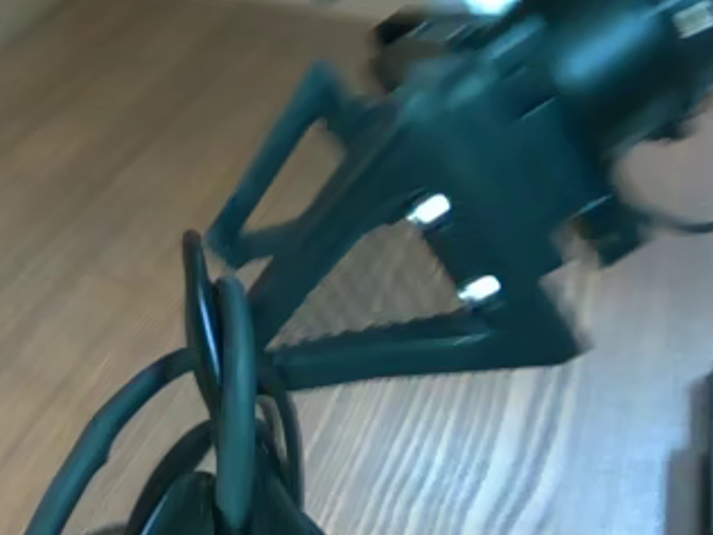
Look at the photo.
Operator: Which sits in front relative to the camera, the spot at pixel <540, 432> or the spot at pixel <447, 224>?
Robot: the spot at pixel <447, 224>
Operator: Distance, the spot at pixel <28, 238> to the spot at pixel <411, 75> (centimetres)?
Robot: 51.3cm
Operator: Depth check: is the spot at pixel <28, 238> in front of the spot at pixel <443, 330> from the camera's point of view?
Robot: no
Operator: depth of the spot at pixel <411, 75>
Answer in centimetres.
Robot: 15.5cm
Operator: The spot at pixel <391, 7> — depth (centimetres)?
Robot: 86.5cm
Operator: Judging from the image, how far is the spot at pixel <540, 432> from the spot at pixel <391, 7> (centimetres)?
Robot: 55.5cm
Operator: The spot at pixel <411, 71> is how far from the camera (centimetres)?
Robot: 15.7cm
